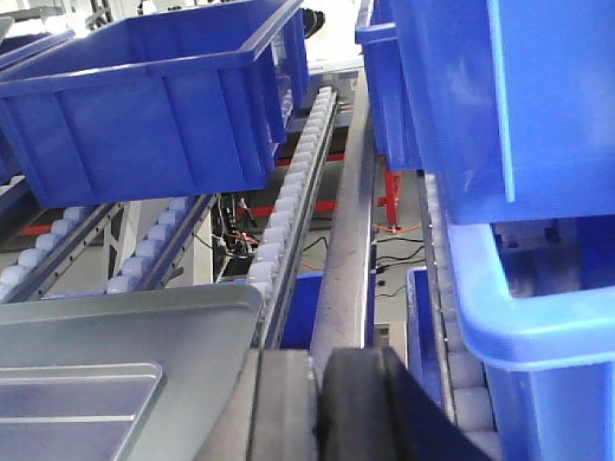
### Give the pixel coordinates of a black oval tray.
Not in the image.

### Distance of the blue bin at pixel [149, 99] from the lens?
0.698 meters.

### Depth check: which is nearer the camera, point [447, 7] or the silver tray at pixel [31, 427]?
Point [447, 7].

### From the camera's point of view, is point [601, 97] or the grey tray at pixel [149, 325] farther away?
The grey tray at pixel [149, 325].

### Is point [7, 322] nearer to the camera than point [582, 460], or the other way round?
Point [582, 460].

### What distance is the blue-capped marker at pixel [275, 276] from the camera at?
Blue-capped marker not found.

